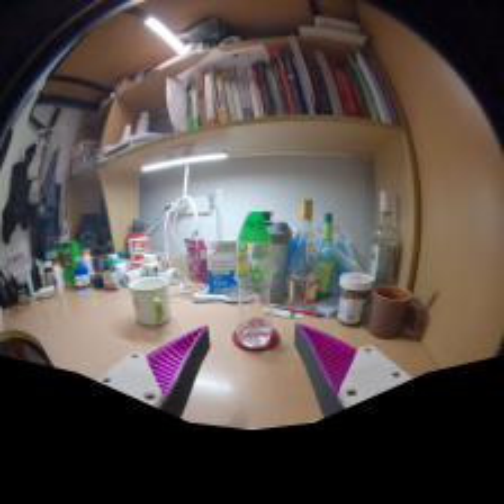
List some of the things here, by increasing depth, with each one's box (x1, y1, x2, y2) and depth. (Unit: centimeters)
1. brown mug: [367, 286, 425, 340]; 29.6 cm
2. clear plastic bottle: [236, 212, 274, 349]; 29.9 cm
3. red round coaster: [232, 328, 281, 351]; 34.8 cm
4. white mug: [128, 277, 171, 326]; 35.4 cm
5. brown jar with white lid: [338, 272, 374, 324]; 36.8 cm
6. clear glass bottle: [369, 191, 400, 286]; 39.9 cm
7. book: [205, 70, 218, 124]; 40.7 cm
8. book: [214, 70, 230, 124]; 41.7 cm
9. liquor bottle with gold cap: [288, 200, 317, 308]; 47.1 cm
10. clear glass bottle: [317, 214, 335, 299]; 50.9 cm

